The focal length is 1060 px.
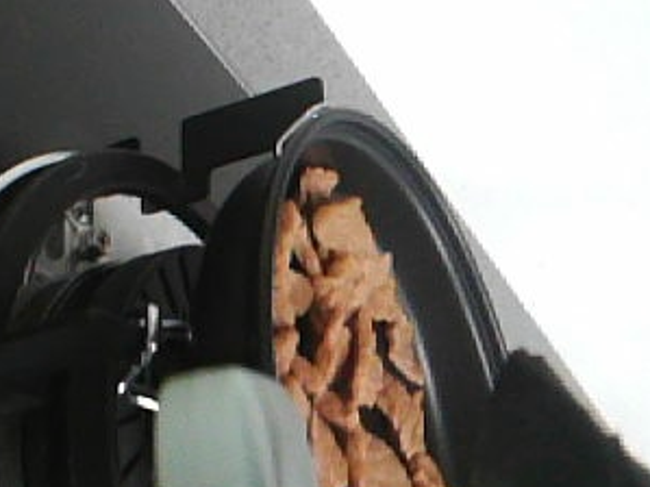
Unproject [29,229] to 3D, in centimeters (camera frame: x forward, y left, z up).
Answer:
(25.7, 7.3, 0.3)

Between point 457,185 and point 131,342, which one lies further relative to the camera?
point 457,185

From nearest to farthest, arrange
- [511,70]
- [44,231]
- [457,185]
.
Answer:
[44,231] < [511,70] < [457,185]

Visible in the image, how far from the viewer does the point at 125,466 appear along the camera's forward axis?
0.773 ft

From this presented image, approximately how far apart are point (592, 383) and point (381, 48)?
1.235ft

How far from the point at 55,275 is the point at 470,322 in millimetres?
134

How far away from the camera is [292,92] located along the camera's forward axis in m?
0.316

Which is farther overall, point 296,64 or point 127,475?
point 296,64

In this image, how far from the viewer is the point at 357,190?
0.298 meters

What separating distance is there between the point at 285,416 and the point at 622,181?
50.7cm

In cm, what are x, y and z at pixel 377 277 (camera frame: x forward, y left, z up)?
(29.2, -1.4, -0.9)

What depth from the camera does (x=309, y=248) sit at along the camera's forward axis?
26.9 cm

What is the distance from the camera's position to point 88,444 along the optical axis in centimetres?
23.7

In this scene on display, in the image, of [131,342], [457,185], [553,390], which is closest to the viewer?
[553,390]

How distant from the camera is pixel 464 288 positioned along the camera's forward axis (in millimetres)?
334

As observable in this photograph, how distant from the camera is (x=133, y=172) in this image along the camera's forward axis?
1.001 feet

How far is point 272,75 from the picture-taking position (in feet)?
1.505

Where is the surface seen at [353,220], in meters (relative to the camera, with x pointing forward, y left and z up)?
(0.283, -0.007, 0.006)

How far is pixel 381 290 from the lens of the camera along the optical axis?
1.044 feet

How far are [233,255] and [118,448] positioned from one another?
0.174ft

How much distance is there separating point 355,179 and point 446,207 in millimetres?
40

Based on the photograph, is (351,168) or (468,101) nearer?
(351,168)

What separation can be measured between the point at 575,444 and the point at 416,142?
511 mm
